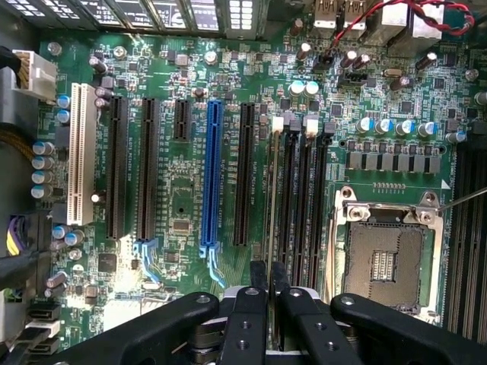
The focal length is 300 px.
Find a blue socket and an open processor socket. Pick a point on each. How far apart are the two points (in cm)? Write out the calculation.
Blue socket: at (211, 175), depth: about 18.7 cm
Open processor socket: at (384, 258), depth: about 19.8 cm
Difference in the image plane: about 12.6 cm
Depth difference = 19.8 - 18.7 = 1.1 cm
Total distance = sqrt(difference in the image plane^2 + depth difference^2) = sqrt(12.6^2 + 1.1^2) = 12.6 cm
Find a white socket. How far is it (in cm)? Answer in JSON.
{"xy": [82, 164], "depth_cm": 17.9}
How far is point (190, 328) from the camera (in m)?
0.095
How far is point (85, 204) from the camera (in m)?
0.182
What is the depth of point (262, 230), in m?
0.196
